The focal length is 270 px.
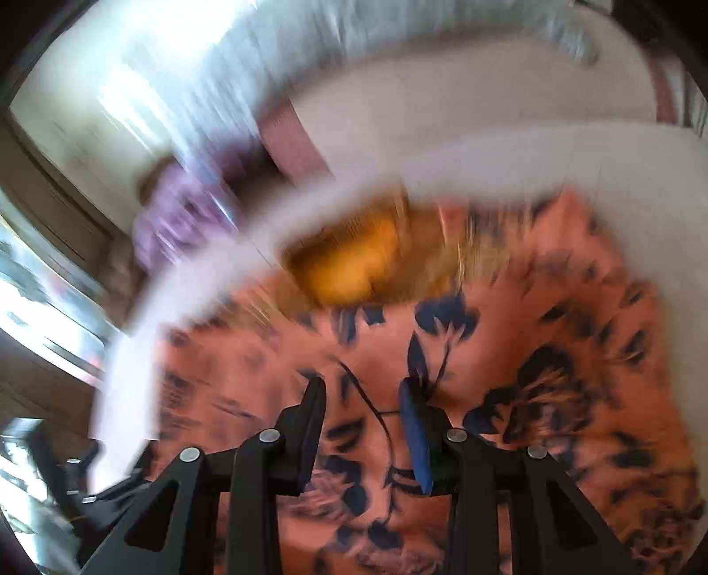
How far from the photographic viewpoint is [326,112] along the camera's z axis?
0.305m

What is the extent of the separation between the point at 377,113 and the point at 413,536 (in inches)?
16.81

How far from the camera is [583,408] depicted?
3.10 inches

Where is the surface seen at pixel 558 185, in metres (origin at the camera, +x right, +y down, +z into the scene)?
(0.160, -0.101, 0.158)

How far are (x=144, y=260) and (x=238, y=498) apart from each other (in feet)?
1.943

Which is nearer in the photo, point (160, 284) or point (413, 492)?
point (413, 492)

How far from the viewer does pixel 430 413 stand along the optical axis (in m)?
0.090

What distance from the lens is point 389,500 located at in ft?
0.326

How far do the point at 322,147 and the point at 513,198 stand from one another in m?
0.295

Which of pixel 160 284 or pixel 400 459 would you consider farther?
pixel 160 284

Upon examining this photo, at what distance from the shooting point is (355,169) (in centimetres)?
30.1

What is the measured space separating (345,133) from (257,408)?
366 mm

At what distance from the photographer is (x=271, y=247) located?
27.6 centimetres

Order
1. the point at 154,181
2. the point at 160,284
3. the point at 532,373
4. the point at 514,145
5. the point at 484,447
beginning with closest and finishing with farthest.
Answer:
1. the point at 484,447
2. the point at 532,373
3. the point at 514,145
4. the point at 160,284
5. the point at 154,181

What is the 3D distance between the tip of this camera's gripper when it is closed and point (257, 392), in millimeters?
69

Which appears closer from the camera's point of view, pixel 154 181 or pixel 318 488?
pixel 318 488

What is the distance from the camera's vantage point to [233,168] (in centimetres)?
38.5

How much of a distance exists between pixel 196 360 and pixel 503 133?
0.380 meters

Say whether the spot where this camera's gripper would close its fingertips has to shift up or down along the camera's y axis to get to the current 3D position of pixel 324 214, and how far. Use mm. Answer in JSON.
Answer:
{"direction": "up", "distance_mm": 136}

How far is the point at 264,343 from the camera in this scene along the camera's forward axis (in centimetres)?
17.5

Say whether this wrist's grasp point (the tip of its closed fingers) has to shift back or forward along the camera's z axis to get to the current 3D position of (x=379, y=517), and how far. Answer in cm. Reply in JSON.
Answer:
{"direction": "back", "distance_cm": 3.3}

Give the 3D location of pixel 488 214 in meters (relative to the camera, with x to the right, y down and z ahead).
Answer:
(0.088, -0.066, 0.162)

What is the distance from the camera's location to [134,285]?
440 millimetres

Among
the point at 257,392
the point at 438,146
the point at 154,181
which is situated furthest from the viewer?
the point at 154,181

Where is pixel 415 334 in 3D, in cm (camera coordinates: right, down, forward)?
(2.7, 1.1, 12.7)

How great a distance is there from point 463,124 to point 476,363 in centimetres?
32.7

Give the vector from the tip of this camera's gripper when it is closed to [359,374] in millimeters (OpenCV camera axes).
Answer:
(-1, -4, 8)
